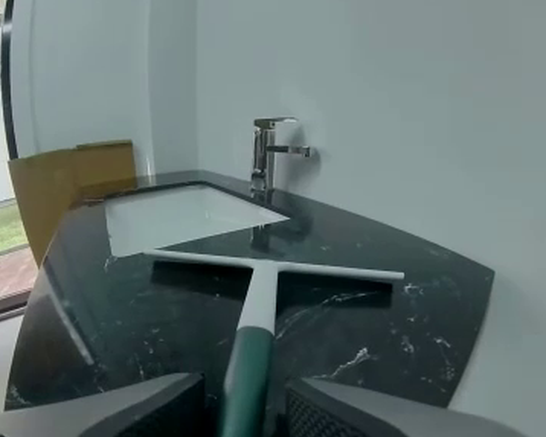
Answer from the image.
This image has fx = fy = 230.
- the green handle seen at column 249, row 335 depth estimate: 102 millimeters
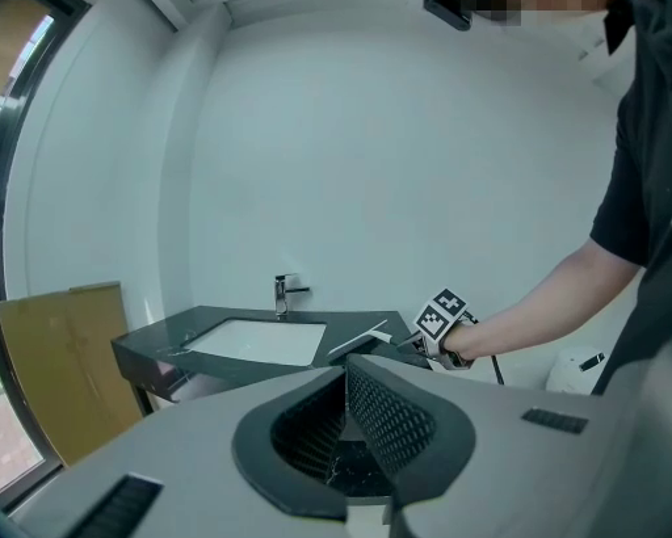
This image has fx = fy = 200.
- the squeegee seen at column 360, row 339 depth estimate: 558 millimeters
